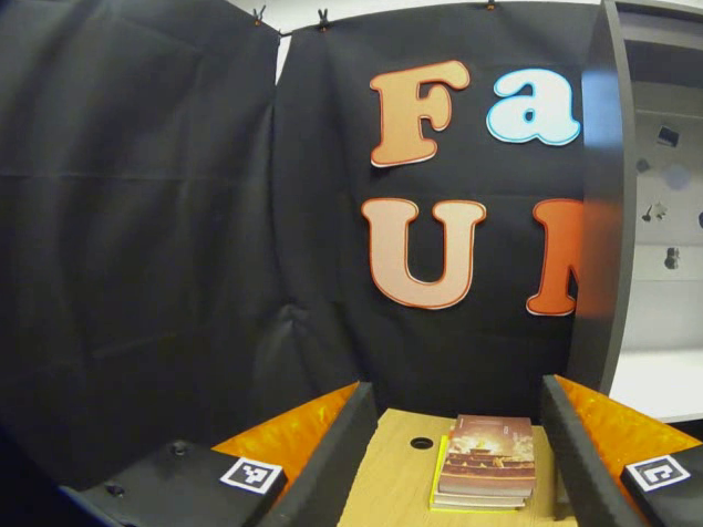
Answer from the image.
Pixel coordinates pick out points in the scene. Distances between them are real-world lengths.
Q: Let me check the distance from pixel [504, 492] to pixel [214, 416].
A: 73.8 centimeters
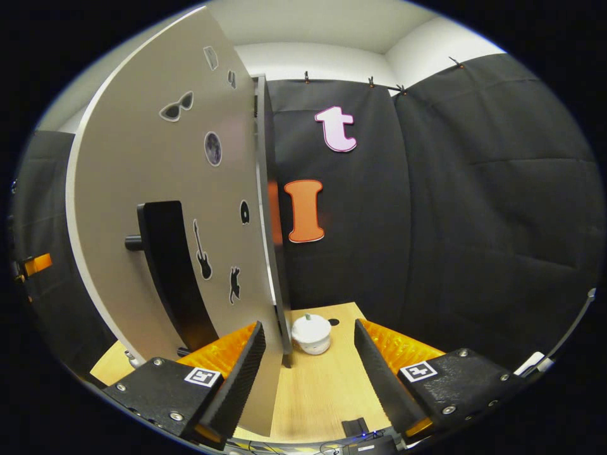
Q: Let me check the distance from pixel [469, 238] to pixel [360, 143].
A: 21.1 centimeters
